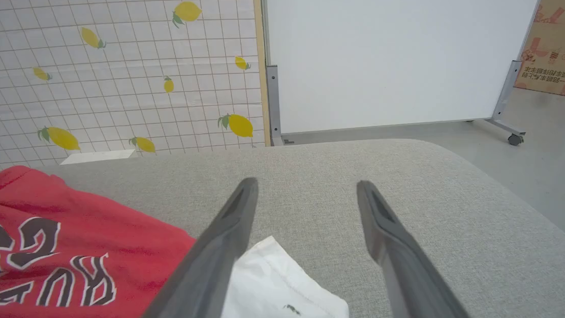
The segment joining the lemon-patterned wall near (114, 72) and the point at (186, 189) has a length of 67.2cm.
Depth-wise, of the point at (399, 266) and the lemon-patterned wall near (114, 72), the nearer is the point at (399, 266).
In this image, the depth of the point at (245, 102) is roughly 86.9cm.
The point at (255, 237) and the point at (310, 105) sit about 92.1cm from each other.
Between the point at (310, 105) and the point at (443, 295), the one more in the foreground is the point at (443, 295).
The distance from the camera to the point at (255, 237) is 24.1cm.
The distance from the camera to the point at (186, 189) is 31.7cm.
